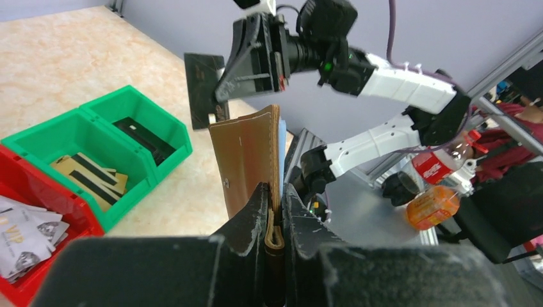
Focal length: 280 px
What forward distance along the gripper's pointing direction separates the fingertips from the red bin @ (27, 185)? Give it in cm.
13.1
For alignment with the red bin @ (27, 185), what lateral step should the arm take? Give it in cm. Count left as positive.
+35.0
